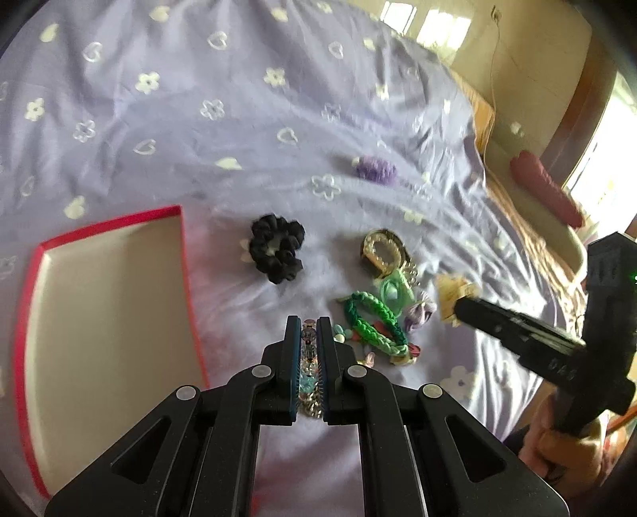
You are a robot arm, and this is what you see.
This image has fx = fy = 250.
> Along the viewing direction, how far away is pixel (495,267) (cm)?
Looks like 35.3 cm.
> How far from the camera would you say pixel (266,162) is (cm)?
Looks like 34.2 cm.
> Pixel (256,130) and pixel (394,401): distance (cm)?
It's about 43.5 cm.
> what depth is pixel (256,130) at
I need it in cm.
38.1 cm or so.
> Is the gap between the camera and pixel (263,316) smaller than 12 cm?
No.
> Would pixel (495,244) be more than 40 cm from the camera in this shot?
Yes.
